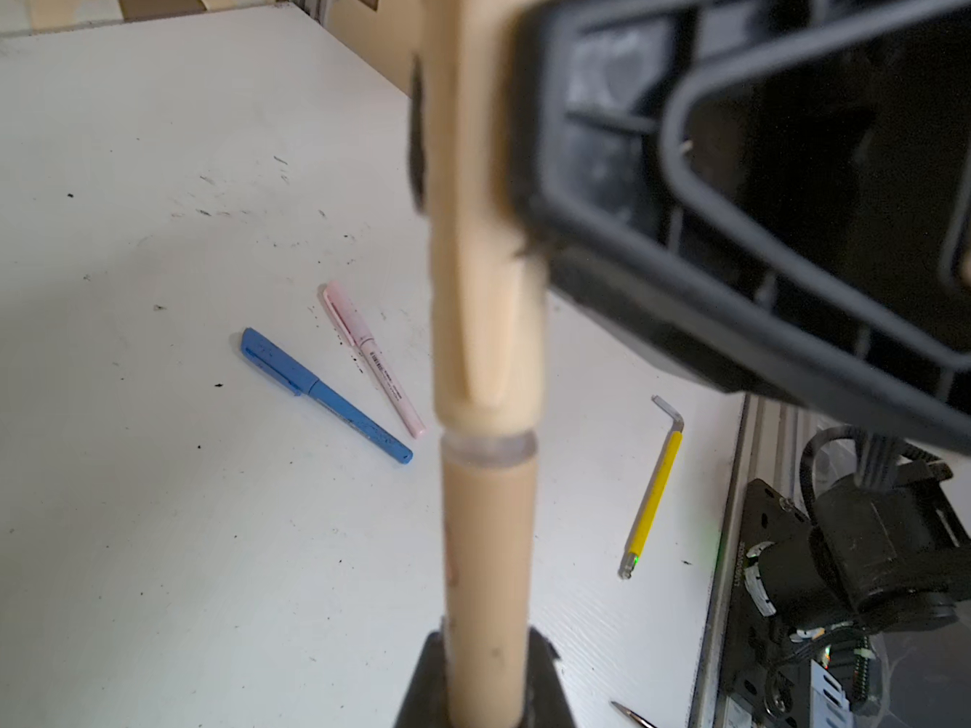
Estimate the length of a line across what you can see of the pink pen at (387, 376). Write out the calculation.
Real span ~ 13.4 cm
Edge pixels: (324, 286), (424, 430)
Span in pixels = sqrt((424 - 324)**2 + (430 - 286)**2) = 175 px
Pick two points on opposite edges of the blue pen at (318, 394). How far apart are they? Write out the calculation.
Real span ~ 13.5 cm
Edge pixels: (242, 337), (408, 462)
Span in pixels = sqrt((408 - 242)**2 + (462 - 337)**2) = 208 px
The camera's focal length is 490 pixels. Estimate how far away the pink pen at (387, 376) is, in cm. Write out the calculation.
Distance from the camera = focal length * real span / span in pixels = 490 * 13.4 / 175 = 37.5 cm
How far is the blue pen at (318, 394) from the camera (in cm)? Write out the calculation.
Distance from the camera = focal length * real span / span in pixels = 490 * 13.5 / 208 = 31.8 cm
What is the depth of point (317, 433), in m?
0.321
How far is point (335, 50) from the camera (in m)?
0.585
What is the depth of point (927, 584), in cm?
28.4
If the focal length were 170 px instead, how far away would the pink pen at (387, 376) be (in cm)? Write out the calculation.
Distance from the camera = focal length * real span / span in pixels = 170 * 13.4 / 175 = 13.0 cm
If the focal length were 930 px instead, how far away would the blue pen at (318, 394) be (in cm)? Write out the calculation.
Distance from the camera = focal length * real span / span in pixels = 930 * 13.5 / 208 = 60.4 cm
